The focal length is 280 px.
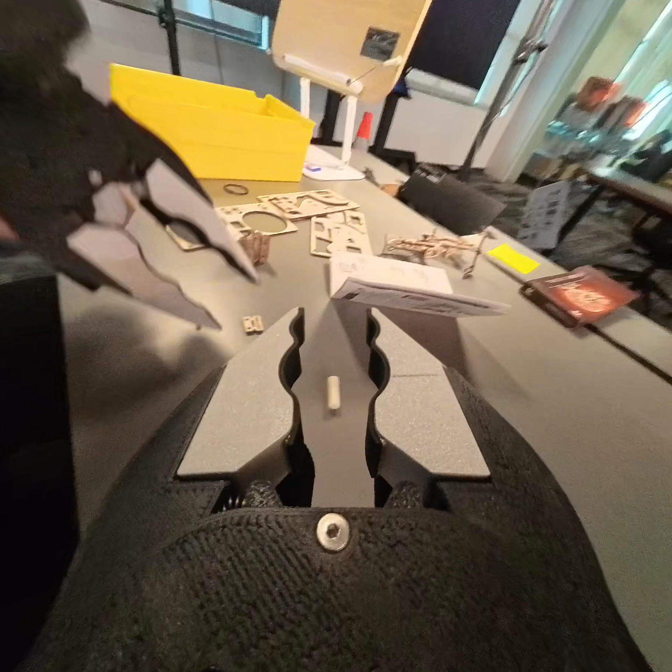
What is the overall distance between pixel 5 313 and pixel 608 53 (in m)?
6.708

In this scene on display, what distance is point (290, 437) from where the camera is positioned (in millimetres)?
72

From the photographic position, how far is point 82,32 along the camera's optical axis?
95 millimetres

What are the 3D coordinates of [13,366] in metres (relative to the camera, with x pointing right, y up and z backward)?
(-0.316, -0.030, -0.277)

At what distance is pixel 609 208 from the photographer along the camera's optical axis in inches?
184.96

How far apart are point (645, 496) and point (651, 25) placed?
7.099m

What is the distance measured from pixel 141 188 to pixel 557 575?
0.823 feet

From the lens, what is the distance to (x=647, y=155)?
4.263 meters

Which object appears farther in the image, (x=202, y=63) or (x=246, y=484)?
(x=202, y=63)

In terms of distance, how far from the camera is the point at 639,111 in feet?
14.490

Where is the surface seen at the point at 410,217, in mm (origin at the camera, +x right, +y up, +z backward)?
(153, 242, -575)

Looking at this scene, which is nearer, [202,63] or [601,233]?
[202,63]

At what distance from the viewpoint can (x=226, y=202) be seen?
0.442 metres

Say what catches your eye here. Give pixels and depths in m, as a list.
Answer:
- yellow bin (214, 123): 0.430 m
- open instruction booklet (400, 287): 0.254 m
- dark red box (581, 298): 0.439 m
- part-built wooden bicycle model (432, 247): 0.406 m
- yellow note (512, 258): 0.545 m
- stand (349, 132): 0.619 m

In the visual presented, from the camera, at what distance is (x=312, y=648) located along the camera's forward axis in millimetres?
38

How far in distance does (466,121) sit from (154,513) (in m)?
5.162

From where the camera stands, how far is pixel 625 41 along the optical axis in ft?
12.774

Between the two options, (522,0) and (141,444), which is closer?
(141,444)
